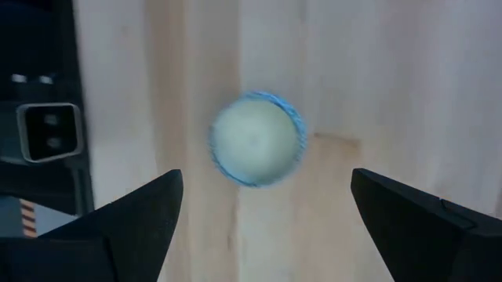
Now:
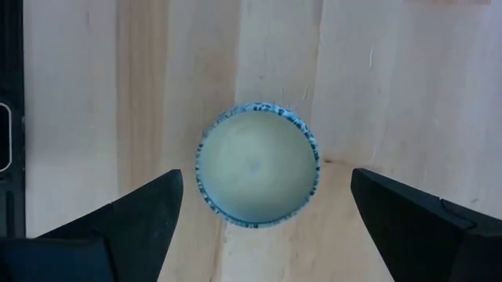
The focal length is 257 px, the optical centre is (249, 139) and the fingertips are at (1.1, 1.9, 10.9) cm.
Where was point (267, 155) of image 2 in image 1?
[264, 133]
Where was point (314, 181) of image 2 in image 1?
[298, 149]
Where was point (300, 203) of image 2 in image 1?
[288, 167]
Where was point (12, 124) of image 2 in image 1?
[80, 119]
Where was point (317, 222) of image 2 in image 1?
[308, 185]
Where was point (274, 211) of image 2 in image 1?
[271, 175]
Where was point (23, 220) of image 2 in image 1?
[91, 190]
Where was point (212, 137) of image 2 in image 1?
[222, 121]
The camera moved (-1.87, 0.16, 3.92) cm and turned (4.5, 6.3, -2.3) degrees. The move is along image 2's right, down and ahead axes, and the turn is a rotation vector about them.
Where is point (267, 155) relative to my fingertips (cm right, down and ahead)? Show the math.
In image 1: (264, 133)
Lens distortion: small
With the camera's turn undone = (264, 133) rotated by (-4.5, -6.3, 2.3) degrees = (236, 153)
Disparity in x = 236 - 267 = -31 px
Pixels from centre = 236 - 249 = -13 px
Depth = (focal length × move right - pixels from centre × move ahead) / disparity = (257 × (-1.87) - (-13) × 3.92) / (-31) = (-480.59 - (-50.96)) / (-31) = -429.63 / (-31) = 13.9 cm
Right of the camera = (x - centre x) × depth / focal length = (267 - 249) × 13.9 / 257 = 1.0 cm
Down from the camera = (y - centre y) × depth / focal length = (155 - 139) × 13.9 / 257 = 0.9 cm
From the fingertips = (right, down, depth) - fingertips = (1.0, 0.9, 13.9) - (1.1, 1.9, 10.9) = (-0.1, -1.0, 3.0) cm
Is that point where the fingertips would close? no
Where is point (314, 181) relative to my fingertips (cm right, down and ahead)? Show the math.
In image 1: (298, 149)
Lens distortion: small
With the camera's turn undone = (298, 149) rotated by (-4.5, -6.3, 2.3) degrees = (269, 170)
Disparity in x = 269 - 314 = -45 px
Pixels from centre = 269 - 249 = 20 px
Depth = (focal length × move right - pixels from centre × move ahead) / disparity = (257 × (-1.87) - 20 × 3.92) / (-45) = (-480.59 - 78.4) / (-45) = -558.99 / (-45) = 12.4 cm
Right of the camera = (x - centre x) × depth / focal length = (314 - 249) × 12.4 / 257 = 3.1 cm
Down from the camera = (y - centre y) × depth / focal length = (181 - 139) × 12.4 / 257 = 2.0 cm
From the fingertips = (right, down, depth) - fingertips = (3.1, 2.0, 12.4) - (1.1, 1.9, 10.9) = (2.0, 0.1, 1.5) cm
Is that point where the fingertips would close? maybe
